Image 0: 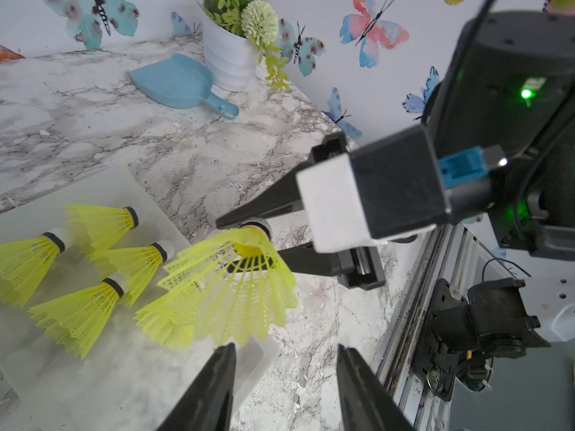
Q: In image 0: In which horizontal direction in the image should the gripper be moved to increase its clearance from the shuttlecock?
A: right
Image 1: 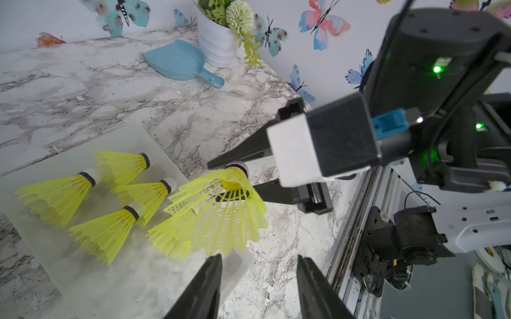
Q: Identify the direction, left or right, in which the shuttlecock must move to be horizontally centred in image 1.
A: right
